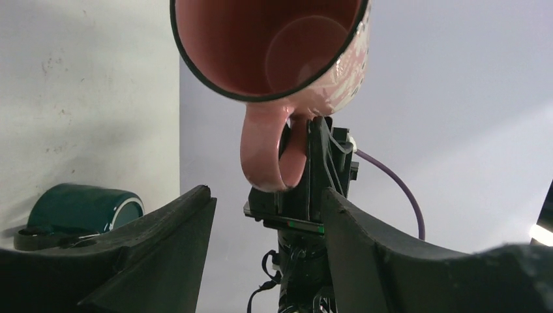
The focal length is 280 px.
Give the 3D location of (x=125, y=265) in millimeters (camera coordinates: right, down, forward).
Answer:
(-34, 24, 64)

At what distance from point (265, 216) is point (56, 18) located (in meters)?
0.319

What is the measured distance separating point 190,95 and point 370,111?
1.424ft

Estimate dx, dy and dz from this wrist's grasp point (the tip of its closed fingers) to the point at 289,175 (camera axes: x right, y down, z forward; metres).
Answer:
(0.013, -0.008, 0.008)

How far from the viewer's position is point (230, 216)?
739 mm

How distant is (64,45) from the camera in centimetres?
31.9

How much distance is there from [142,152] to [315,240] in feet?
1.234

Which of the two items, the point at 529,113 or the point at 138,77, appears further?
the point at 529,113

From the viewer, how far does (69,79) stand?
32.9 cm

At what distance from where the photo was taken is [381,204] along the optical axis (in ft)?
2.366

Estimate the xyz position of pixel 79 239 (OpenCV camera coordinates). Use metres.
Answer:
(-0.196, 0.080, 0.280)

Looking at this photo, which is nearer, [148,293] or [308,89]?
[148,293]

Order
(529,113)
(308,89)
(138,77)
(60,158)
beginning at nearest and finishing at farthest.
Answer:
(308,89) → (60,158) → (138,77) → (529,113)

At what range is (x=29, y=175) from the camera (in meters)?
0.290

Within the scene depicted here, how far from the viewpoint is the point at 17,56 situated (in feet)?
0.881

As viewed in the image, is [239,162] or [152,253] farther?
[239,162]

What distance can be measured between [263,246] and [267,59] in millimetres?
640

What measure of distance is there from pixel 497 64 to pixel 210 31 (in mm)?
746

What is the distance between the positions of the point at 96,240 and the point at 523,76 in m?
0.861

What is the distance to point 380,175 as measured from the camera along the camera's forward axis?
70.5 cm

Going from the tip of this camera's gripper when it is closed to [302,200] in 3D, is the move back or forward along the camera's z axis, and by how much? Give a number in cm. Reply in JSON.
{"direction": "forward", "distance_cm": 5.4}

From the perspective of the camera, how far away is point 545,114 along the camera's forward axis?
0.653 m

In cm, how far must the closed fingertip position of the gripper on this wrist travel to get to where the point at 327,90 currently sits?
6.0

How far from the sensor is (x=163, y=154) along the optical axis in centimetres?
57.7

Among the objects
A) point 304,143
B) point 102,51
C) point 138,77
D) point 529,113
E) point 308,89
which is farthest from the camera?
point 529,113

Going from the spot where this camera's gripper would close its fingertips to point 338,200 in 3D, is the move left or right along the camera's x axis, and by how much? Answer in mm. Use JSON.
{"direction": "right", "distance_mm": 31}

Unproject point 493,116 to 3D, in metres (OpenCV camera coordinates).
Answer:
(0.515, -0.103, 0.658)
